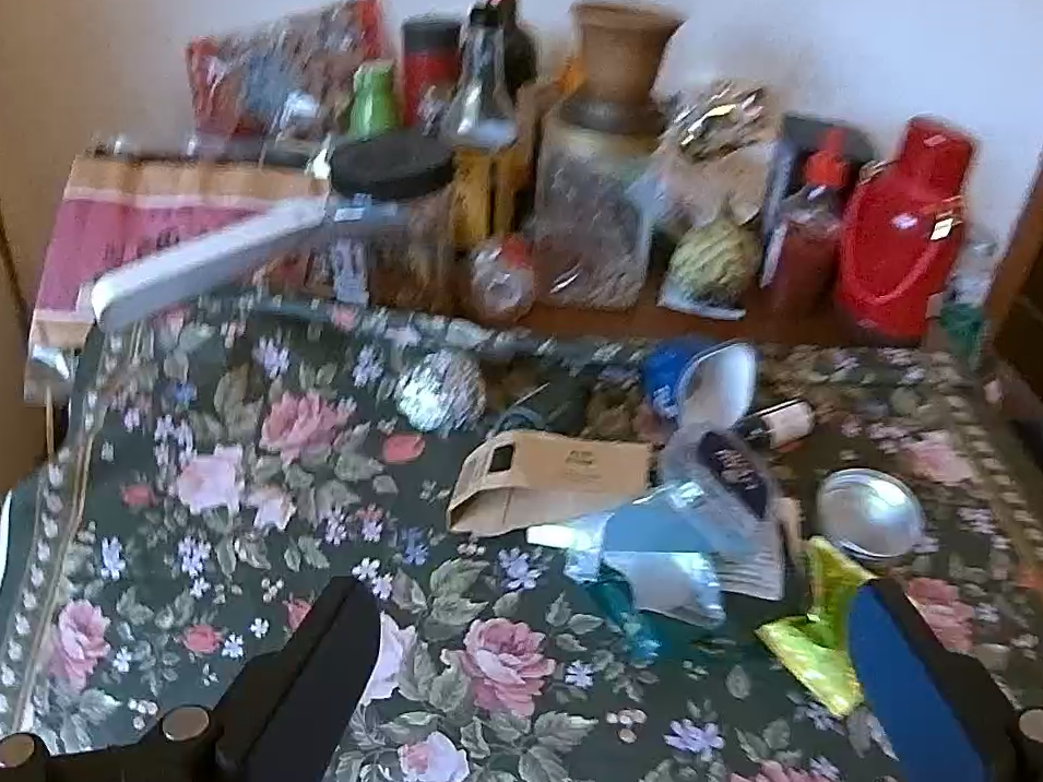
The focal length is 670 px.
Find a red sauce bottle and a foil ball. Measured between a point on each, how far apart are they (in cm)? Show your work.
Red sauce bottle: at (807, 224), depth ≈ 54.0 cm
Foil ball: at (443, 397), depth ≈ 41.8 cm
Offset across the image ≈ 31.1 cm
Depth offset = 54.0 − 41.8 = 12.2 cm
Straight-line distance = √(offset across the image² + depth offset²) = √(31.1² + 12.2²) = 33.4 cm
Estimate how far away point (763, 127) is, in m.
0.736
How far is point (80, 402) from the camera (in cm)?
37.3
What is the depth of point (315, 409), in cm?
43.7
